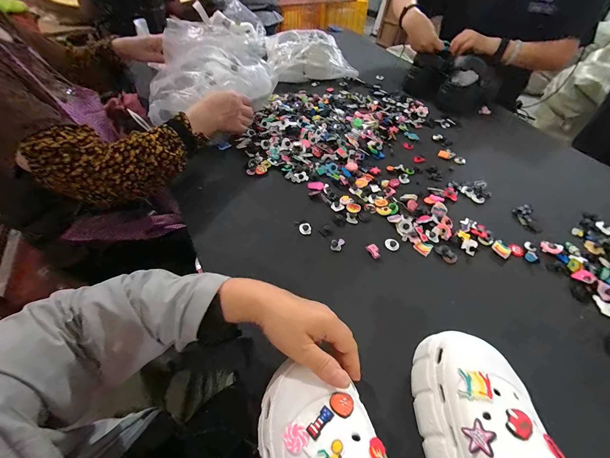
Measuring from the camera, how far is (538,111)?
2005 mm

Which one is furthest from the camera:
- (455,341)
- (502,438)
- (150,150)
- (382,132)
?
(382,132)

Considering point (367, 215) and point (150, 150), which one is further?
point (367, 215)

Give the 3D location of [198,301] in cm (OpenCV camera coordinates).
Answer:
(-10.4, 7.1, 25.7)

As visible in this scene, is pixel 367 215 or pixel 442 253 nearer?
pixel 442 253

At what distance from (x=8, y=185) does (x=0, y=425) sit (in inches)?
16.28

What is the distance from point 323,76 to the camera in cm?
86.5

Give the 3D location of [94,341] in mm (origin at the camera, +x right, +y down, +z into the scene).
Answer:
(-192, 102, 240)

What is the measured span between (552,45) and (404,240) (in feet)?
2.951

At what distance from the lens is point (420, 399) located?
294 mm

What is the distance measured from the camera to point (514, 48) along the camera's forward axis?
32.27 inches

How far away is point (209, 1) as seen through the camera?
1.501 meters

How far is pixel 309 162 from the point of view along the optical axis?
59.8cm

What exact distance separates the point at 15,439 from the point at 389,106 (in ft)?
2.901

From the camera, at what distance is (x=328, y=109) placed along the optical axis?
0.749 meters

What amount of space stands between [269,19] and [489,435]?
2043mm

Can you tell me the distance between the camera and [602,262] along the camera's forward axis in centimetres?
45.5

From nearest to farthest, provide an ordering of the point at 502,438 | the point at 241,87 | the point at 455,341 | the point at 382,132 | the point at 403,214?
the point at 502,438
the point at 455,341
the point at 403,214
the point at 241,87
the point at 382,132

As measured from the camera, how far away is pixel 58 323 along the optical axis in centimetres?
23.8

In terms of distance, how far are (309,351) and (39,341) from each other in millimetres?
221

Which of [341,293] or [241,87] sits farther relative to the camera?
[241,87]

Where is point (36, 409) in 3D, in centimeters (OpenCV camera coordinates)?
(-20.1, 13.5, 19.7)

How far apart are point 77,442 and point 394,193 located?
57.3 centimetres
